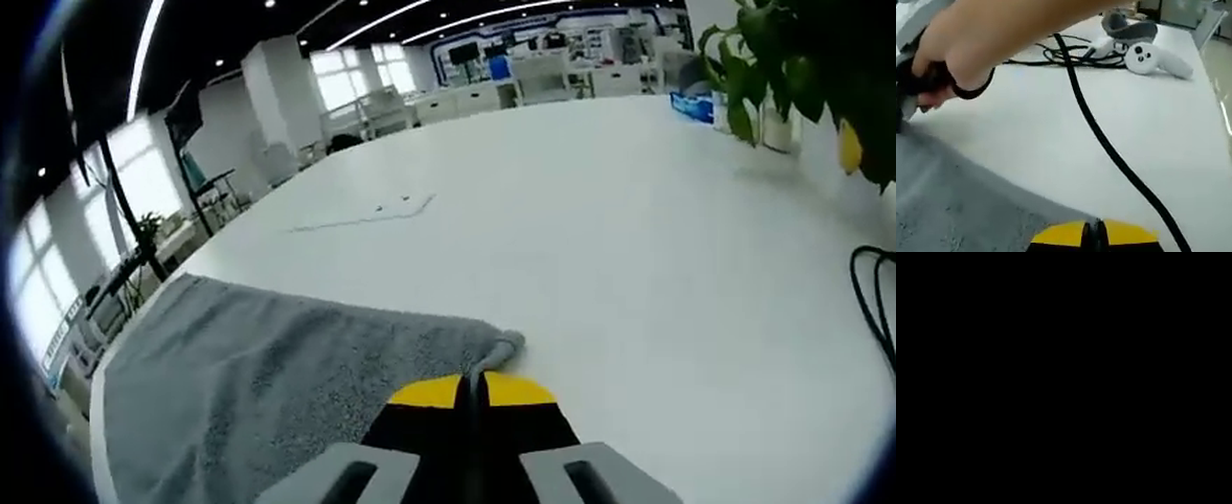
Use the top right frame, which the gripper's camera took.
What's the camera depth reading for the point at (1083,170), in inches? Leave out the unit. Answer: 7.3
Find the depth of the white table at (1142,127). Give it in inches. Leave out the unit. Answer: 9.6
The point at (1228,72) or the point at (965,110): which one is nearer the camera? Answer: point at (965,110)
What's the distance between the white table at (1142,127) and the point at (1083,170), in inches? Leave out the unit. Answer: 3.9
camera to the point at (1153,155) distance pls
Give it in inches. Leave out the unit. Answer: 8.0
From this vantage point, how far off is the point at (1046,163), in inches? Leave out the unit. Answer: 7.6
